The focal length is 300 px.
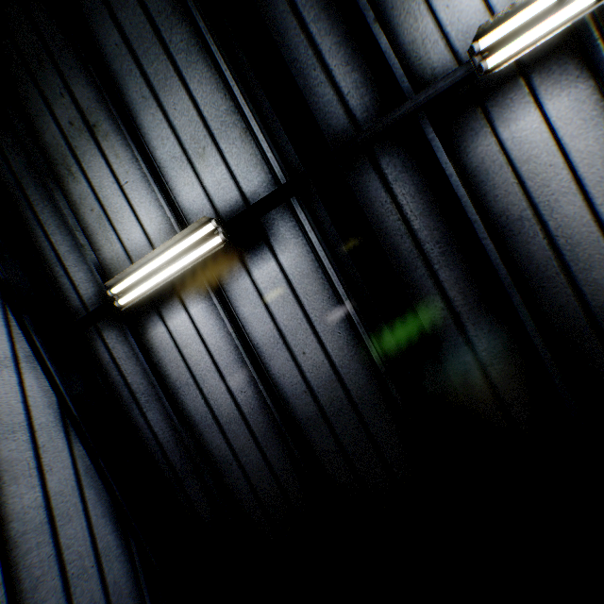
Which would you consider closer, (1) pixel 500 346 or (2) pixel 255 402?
(1) pixel 500 346

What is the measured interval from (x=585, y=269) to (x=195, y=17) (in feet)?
16.2

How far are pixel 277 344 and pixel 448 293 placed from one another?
2.04 metres

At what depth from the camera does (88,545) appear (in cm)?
355

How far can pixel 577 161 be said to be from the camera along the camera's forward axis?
2.79 m

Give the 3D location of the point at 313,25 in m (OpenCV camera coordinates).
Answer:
(0.12, -2.90, 3.16)

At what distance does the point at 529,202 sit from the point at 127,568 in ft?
20.4

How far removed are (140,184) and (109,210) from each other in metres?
0.60

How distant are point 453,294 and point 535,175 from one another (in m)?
1.34

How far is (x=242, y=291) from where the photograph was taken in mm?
3777

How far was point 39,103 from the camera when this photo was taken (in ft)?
13.5

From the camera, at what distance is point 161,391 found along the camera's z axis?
13.7 feet

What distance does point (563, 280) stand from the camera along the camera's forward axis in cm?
295

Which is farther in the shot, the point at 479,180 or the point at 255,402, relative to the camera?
the point at 255,402

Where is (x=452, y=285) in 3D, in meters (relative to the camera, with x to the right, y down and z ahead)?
(1.59, -0.17, 3.19)

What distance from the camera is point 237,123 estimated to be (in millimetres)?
3498

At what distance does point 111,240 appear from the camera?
413 centimetres

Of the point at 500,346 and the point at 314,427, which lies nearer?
the point at 500,346

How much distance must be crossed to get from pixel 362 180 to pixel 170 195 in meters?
2.40

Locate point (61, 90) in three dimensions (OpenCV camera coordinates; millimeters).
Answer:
(-3178, -2804, 3996)

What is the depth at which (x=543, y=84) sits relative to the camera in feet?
9.10
